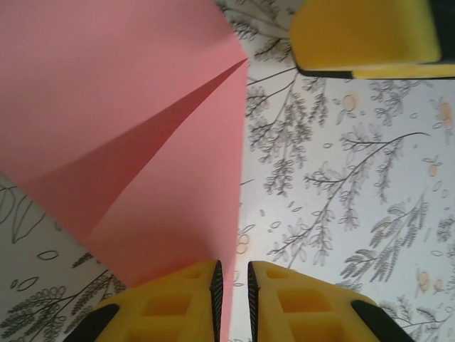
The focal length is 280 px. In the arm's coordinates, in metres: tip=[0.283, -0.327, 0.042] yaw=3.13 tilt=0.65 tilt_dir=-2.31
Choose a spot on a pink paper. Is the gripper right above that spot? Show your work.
Pink paper: at (122, 92)
Going straight down, the gripper lands at: (211, 257)
Error right in the picture ~ -0.034 m
Error up in the picture ~ 0.063 m
Picture right, in the arm's axes = (cos(yaw), sin(yaw)) = (cos(3.13), sin(3.13)) = (-1.000, 0.012)
Picture up, in the arm's axes = (-sin(yaw), cos(yaw)) = (-0.012, -1.000)
Move = error right * picture right + error up * picture up = -0.034 * (-1.000, 0.012) + 0.063 * (-0.012, -1.000) = (0.033, -0.063) m
Goal = tip + move = (0.283, -0.327) + (0.033, -0.063) = (0.316, -0.390) m
Distance to move = sqrt(0.033**2 + (-0.063)**2) = 0.071 m
Lined up (within 0.02 m)? 0.071 >= 0.02, so no
